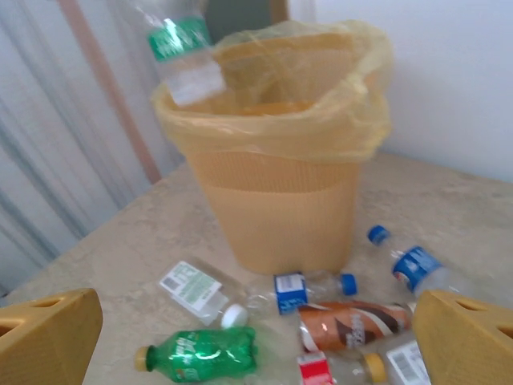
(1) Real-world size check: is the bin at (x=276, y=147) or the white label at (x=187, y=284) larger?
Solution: bin
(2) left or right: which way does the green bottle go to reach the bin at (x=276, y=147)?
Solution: right
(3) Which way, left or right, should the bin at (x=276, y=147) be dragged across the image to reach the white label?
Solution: left
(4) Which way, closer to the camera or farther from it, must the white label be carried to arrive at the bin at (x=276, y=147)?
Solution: closer
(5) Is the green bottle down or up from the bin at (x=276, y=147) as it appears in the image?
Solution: down
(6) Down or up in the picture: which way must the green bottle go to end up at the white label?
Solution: up
